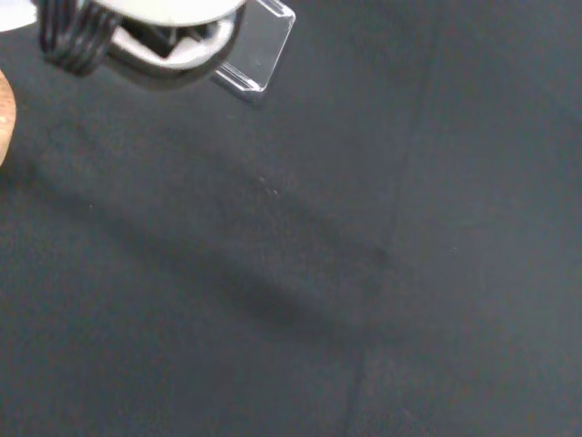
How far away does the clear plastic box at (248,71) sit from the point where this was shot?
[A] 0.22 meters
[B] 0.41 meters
[B] 0.41 meters
